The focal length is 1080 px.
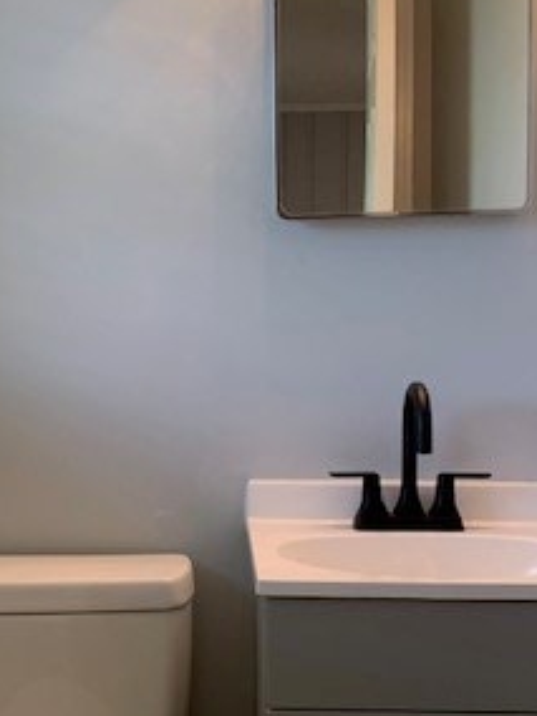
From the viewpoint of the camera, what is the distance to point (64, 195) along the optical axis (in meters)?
1.73

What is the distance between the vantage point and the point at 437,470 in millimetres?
1784

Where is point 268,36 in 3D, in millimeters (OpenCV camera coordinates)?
(-3, -509, 1746)

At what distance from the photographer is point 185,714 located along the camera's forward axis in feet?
5.35

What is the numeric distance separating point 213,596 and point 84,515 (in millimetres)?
250

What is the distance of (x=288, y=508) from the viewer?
5.71 feet

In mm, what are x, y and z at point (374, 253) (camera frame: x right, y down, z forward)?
(168, -167, 1765)

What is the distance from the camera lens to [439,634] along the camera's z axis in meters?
1.34

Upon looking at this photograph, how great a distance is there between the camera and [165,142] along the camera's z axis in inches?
68.4

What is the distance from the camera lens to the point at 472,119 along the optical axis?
1.75 meters

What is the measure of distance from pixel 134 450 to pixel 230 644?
0.36 m

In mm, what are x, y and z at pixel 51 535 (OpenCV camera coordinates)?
(-358, 293, 1738)

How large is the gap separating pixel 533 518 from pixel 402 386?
0.98 ft

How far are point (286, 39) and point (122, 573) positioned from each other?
870 mm

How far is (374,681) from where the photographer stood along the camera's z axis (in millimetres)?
1337

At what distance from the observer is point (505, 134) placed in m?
1.75

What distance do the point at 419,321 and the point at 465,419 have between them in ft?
0.58

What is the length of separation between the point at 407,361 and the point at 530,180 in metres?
0.35
